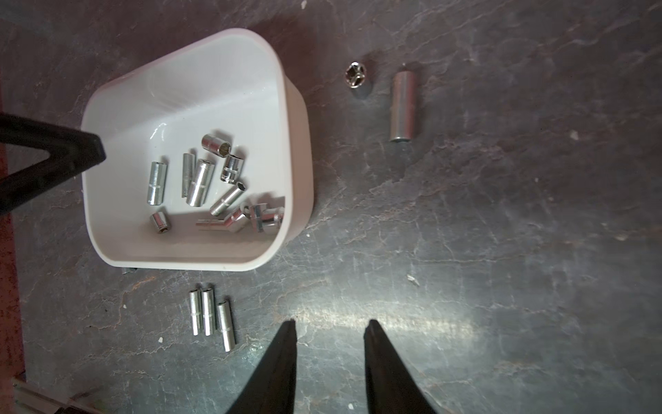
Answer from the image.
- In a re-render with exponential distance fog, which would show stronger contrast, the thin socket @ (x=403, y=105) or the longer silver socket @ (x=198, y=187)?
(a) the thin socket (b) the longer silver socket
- a
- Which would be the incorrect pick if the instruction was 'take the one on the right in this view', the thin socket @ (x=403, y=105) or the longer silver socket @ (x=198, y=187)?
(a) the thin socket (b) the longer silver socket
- b
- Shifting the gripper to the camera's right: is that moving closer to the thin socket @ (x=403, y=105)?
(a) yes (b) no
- a
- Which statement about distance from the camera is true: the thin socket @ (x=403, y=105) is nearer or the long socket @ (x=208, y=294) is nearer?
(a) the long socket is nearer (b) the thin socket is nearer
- b
